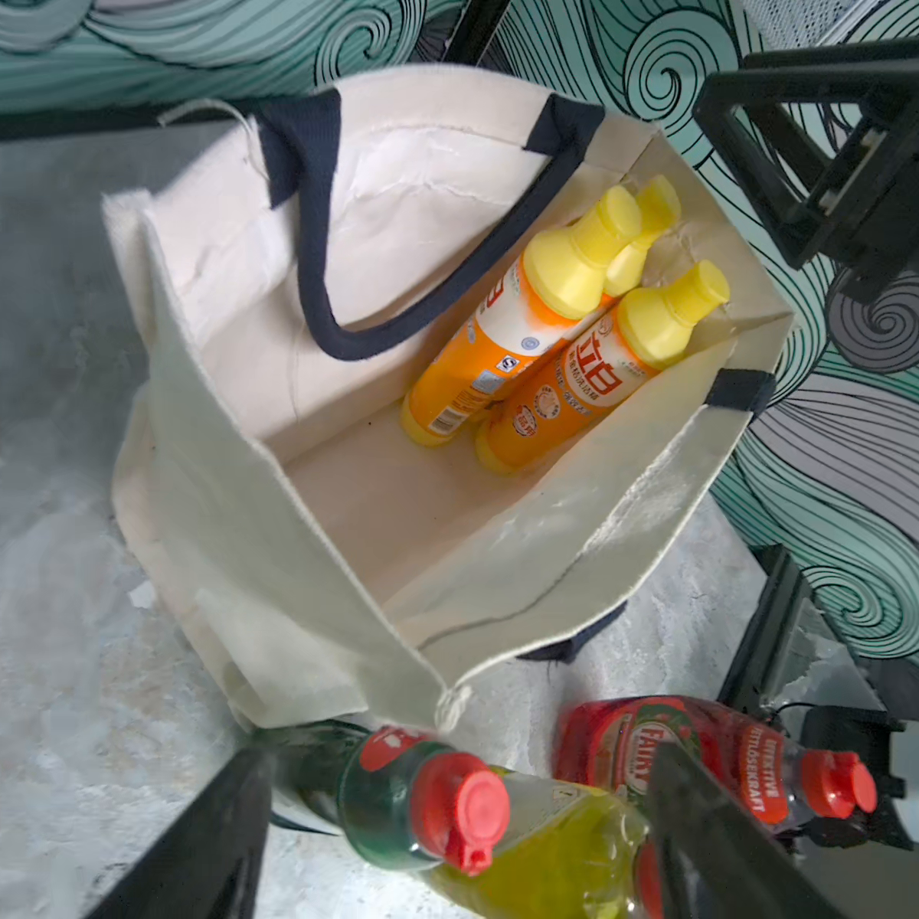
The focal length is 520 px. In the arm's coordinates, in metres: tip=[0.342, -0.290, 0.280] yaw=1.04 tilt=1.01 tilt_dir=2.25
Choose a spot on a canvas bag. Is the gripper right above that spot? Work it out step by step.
Canvas bag: at (362, 174)
Going straight down, the gripper lands at: (236, 743)
Gap right in the picture ≈ -0.016 m, ignoring height (the point only appears right of the landing spot because of the viewpoint)
Gap up in the picture ≈ 0.204 m
Picture right, in the arm's axes = (cos(yaw), sin(yaw)) = (cos(1.04), sin(1.04)) = (0.506, 0.862)
Picture up, in the arm's axes = (-sin(yaw), cos(yaw)) = (-0.862, 0.506)
Move = gap right · picture right + gap up · picture up = -0.016 · (0.506, 0.862) + 0.204 · (-0.862, 0.506) = (-0.184, 0.089) m
Target = tip + move = (0.342, -0.290) + (-0.184, 0.089) = (0.158, -0.201) m
Distance to move = √((-0.184)² + 0.089²) = 0.204 m
Lined up (within 0.02 m)? 0.204 ≥ 0.02, so no
